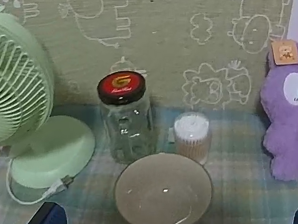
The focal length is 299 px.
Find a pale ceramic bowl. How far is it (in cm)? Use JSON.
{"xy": [162, 194], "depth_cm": 40.9}
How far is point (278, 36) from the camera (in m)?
0.460
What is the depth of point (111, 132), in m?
0.436
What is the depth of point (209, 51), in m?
0.494
